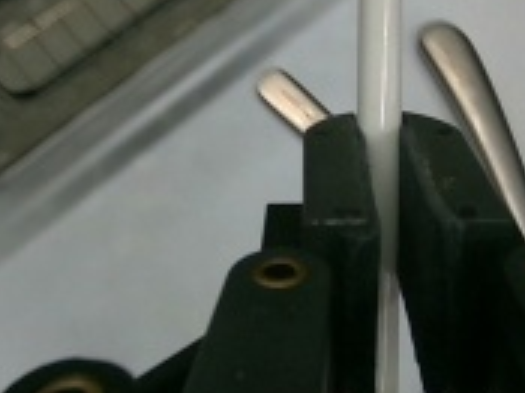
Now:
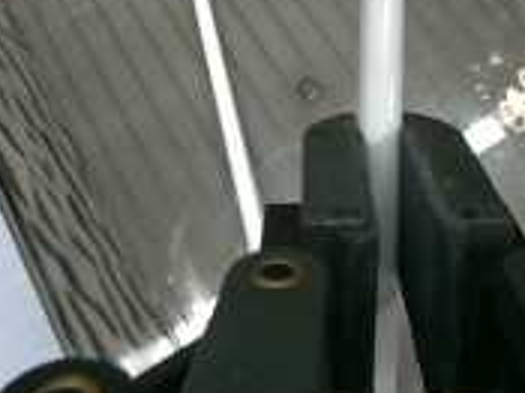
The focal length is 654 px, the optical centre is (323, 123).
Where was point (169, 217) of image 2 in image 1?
out of view
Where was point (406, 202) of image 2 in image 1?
on the gripper
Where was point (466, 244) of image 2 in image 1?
on the gripper
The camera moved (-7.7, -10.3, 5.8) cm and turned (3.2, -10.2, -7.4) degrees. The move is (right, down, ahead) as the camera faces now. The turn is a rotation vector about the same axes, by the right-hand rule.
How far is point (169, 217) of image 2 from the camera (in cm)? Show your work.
Match in image 1: out of view, so can't triangulate
Depth ≈ 20.2 cm
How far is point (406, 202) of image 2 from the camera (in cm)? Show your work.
Match in image 1: it moves with the camera, so can't triangulate
Depth ≈ 8.6 cm
